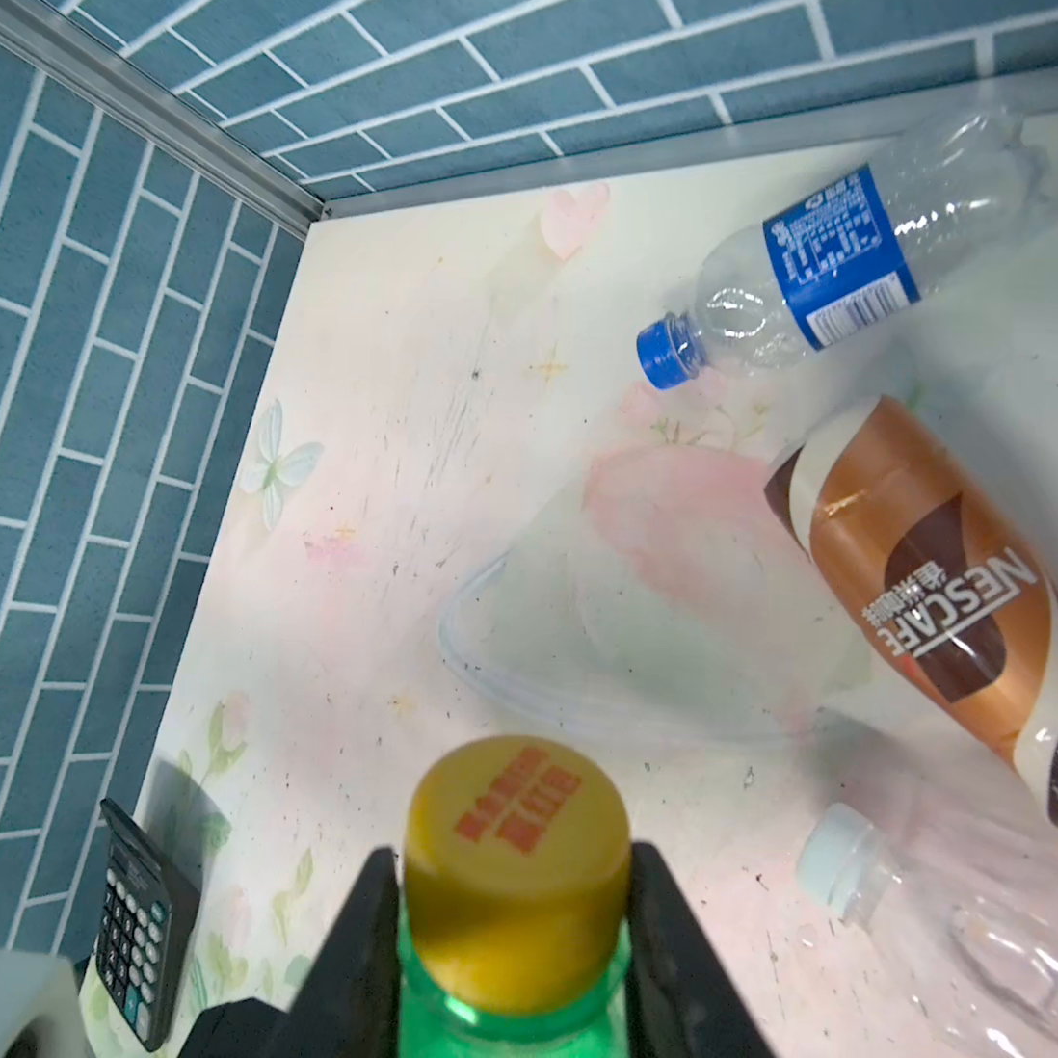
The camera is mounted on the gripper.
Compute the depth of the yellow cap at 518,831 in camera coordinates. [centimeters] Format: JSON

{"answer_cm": 8}

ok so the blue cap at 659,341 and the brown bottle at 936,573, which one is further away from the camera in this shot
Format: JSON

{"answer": "blue cap"}

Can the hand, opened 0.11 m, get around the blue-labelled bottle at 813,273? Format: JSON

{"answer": true}

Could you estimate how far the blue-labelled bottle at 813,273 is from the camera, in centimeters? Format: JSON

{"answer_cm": 26}

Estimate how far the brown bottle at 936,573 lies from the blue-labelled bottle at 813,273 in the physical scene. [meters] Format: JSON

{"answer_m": 0.12}

